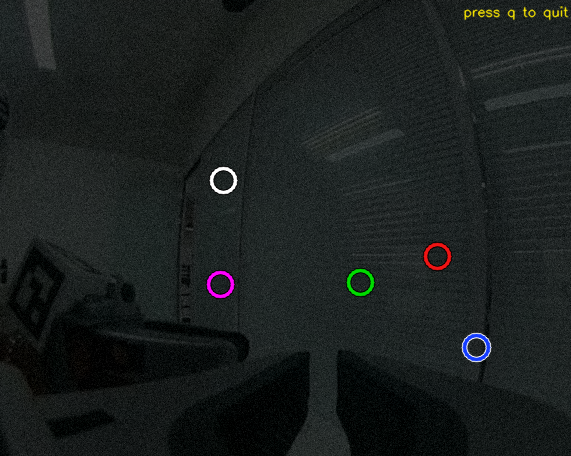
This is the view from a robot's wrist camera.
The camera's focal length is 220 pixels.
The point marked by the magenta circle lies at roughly 136.0 cm from the camera.
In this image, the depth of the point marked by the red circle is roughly 42.2 cm.
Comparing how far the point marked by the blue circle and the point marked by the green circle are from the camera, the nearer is the point marked by the blue circle.
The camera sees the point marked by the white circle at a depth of 154.6 cm.
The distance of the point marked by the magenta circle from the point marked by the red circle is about 122.7 cm.
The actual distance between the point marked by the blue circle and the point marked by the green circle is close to 33.4 cm.
